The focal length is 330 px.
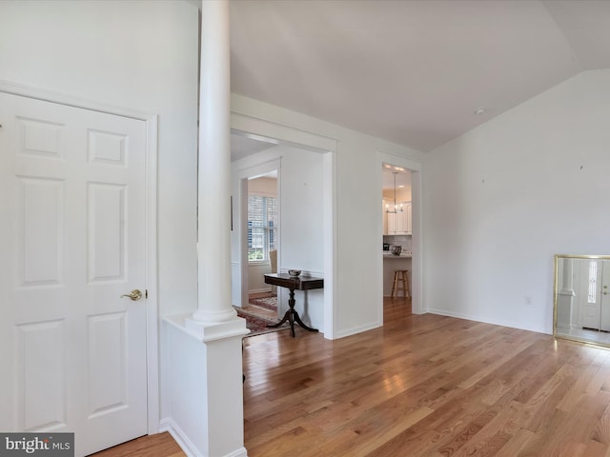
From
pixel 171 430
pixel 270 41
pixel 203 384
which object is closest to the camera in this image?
pixel 203 384

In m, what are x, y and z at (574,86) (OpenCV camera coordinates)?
(3.49, -1.85, 4.28)

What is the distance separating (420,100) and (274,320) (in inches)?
149

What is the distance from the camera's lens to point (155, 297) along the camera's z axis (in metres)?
2.27

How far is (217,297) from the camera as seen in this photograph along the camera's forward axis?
1.93 m

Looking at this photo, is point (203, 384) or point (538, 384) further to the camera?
point (538, 384)

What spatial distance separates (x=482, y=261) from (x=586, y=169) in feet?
5.73

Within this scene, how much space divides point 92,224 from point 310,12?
7.41ft

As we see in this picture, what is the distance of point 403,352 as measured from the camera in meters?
3.73

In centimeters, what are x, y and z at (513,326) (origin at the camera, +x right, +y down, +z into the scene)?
(299, 140, 473)

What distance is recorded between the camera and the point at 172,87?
240 centimetres

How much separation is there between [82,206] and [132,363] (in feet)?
3.49

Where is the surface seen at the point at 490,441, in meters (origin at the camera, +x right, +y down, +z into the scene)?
(1.18, 1.36, 2.11)

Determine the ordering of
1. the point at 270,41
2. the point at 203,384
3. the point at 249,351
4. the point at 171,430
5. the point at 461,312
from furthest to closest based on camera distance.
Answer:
the point at 461,312 > the point at 249,351 > the point at 270,41 > the point at 171,430 > the point at 203,384

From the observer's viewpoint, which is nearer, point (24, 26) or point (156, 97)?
point (24, 26)

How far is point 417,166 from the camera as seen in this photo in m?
5.66

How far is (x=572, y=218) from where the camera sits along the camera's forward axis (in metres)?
4.28

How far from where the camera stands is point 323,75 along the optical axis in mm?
3414

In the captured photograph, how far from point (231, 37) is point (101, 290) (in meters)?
2.26

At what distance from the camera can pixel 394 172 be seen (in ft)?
24.6

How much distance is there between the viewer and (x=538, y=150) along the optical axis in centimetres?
456

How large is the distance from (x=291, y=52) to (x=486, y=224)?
3850 millimetres
